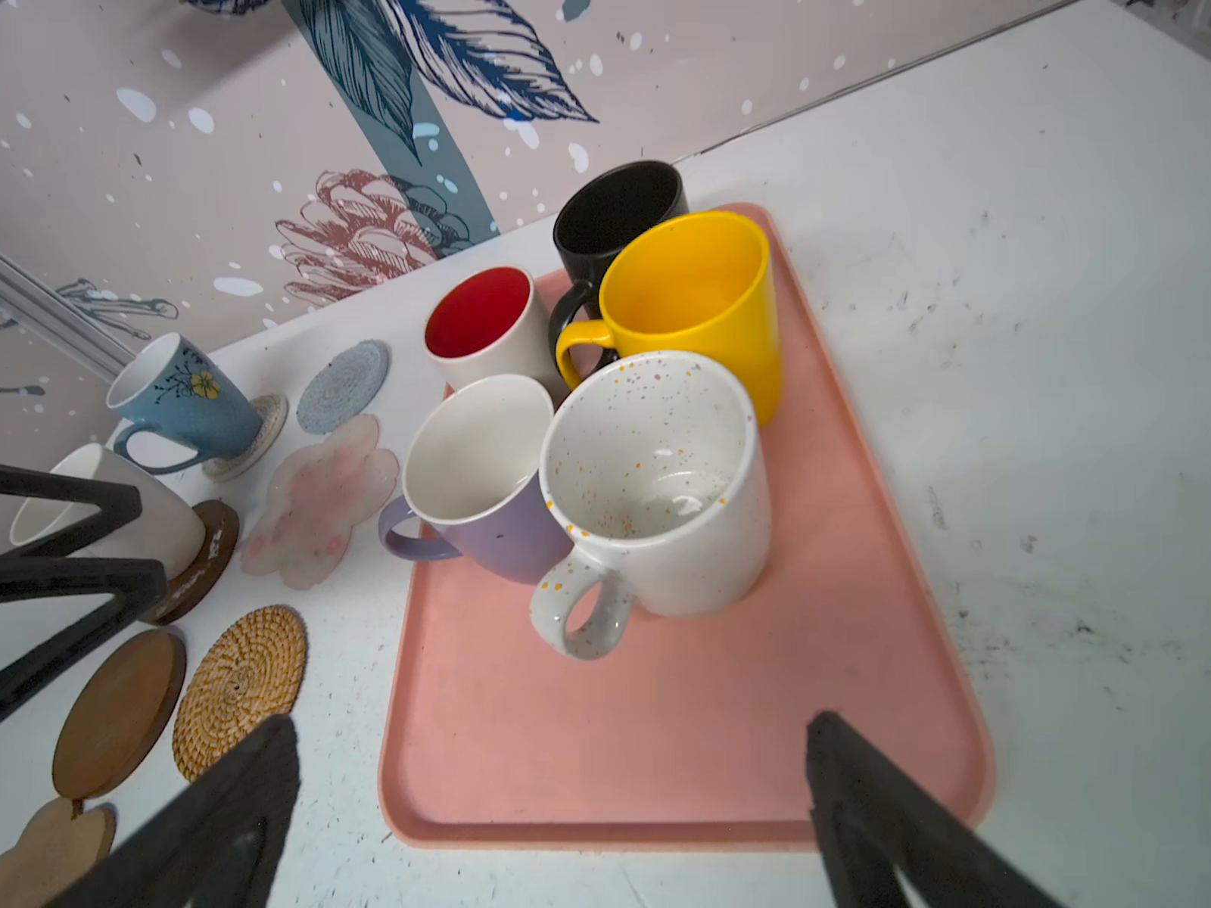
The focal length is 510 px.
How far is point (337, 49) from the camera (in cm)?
47.5
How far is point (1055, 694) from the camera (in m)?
0.187
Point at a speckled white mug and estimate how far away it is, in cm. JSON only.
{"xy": [653, 471], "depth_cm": 28.8}
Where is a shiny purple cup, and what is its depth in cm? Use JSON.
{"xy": [471, 464], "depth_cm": 29.7}
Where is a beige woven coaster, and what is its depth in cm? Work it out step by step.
Pixel: (244, 685)
Edge pixels: (173, 731), (305, 635)
Size in pixels = sqrt((305 - 173)**2 + (731 - 635)**2) = 163 px
Actual size ~ 11.1 cm
Depth = focal length * actual size / size in pixels = 510 * 11.1 / 163 = 34.7 cm
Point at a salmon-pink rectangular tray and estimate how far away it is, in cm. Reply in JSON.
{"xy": [648, 748], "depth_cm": 23.1}
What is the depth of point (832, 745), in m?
0.085
